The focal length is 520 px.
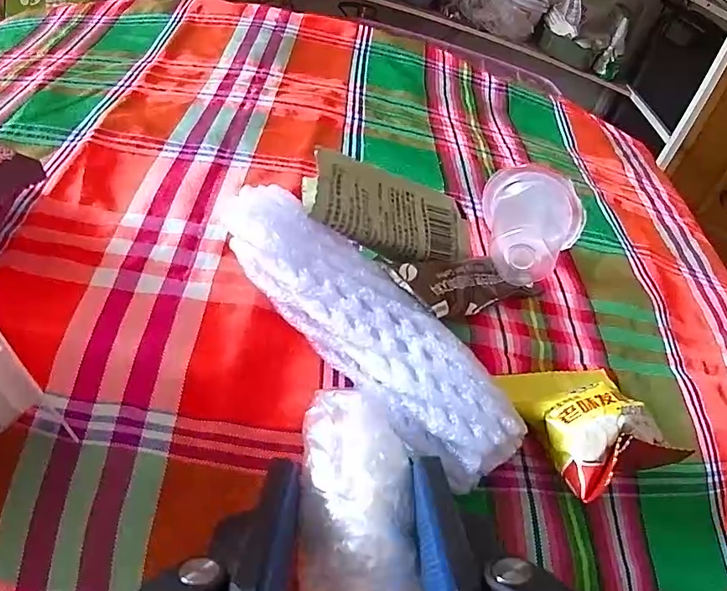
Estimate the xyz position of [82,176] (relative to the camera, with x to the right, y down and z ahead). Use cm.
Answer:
(-11.7, -5.2, 19.1)

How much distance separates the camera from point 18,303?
14.3 cm

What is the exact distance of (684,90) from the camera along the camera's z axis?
0.926m

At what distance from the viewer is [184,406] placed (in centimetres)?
13.7

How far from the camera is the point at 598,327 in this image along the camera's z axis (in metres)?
0.209

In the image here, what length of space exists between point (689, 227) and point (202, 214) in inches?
13.06

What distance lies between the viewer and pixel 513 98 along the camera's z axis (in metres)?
0.356

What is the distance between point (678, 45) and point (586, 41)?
254 millimetres

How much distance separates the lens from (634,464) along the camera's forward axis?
140mm

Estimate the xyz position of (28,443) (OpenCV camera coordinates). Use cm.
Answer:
(-9.1, 3.9, 11.5)

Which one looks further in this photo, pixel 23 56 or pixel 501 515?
pixel 23 56

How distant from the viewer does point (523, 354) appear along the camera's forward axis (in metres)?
0.187

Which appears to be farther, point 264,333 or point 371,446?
point 264,333

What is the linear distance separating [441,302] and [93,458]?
0.374ft

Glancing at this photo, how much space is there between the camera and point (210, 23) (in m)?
0.315

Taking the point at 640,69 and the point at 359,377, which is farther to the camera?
the point at 640,69

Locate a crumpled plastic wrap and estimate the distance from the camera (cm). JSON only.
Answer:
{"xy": [360, 535], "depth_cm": 10.0}
